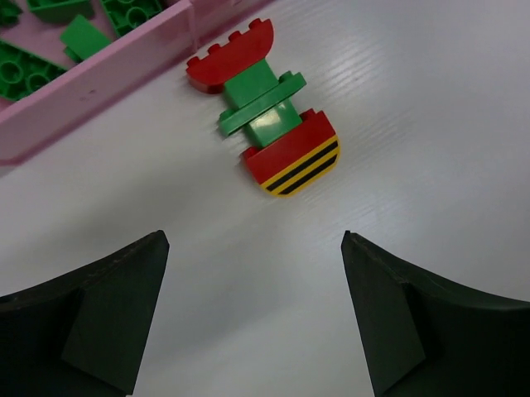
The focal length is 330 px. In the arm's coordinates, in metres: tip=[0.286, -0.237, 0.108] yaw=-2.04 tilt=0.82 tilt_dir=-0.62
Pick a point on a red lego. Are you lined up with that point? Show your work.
Red lego: at (209, 74)
Spot straight below the gripper: (238, 215)
Gap right in the image ≈ -0.020 m
Gap up in the image ≈ 0.094 m
Image right, in the arm's axes = (cos(yaw), sin(yaw)) = (cos(-2.04), sin(-2.04)) = (-0.452, -0.892)
Image up, in the arm's axes = (-sin(yaw), cos(yaw)) = (0.892, -0.452)
Move = gap right · image right + gap up · image up = -0.020 · (-0.452, -0.892) + 0.094 · (0.892, -0.452) = (0.093, -0.025) m
Target = tip + move = (0.286, -0.237) + (0.093, -0.025) = (0.379, -0.262) m
Distance to move = √(0.093² + (-0.025)²) = 0.096 m
Lined up (within 0.02 m)? 0.096 ≥ 0.02, so no
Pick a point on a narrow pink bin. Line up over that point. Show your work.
Narrow pink bin: at (34, 121)
Spot straight below the gripper: (238, 215)
Gap right in the image ≈ -0.113 m
Gap up in the image ≈ 0.060 m
Image right, in the arm's axes = (cos(yaw), sin(yaw)) = (cos(-2.04), sin(-2.04)) = (-0.452, -0.892)
Image up, in the arm's axes = (-sin(yaw), cos(yaw)) = (0.892, -0.452)
Move = gap right · image right + gap up · image up = -0.113 · (-0.452, -0.892) + 0.060 · (0.892, -0.452) = (0.105, 0.074) m
Target = tip + move = (0.286, -0.237) + (0.105, 0.074) = (0.391, -0.163) m
Distance to move = √(0.105² + 0.074²) = 0.128 m
Lined up before the move (within 0.02 m)? 0.128 ≥ 0.02, so no
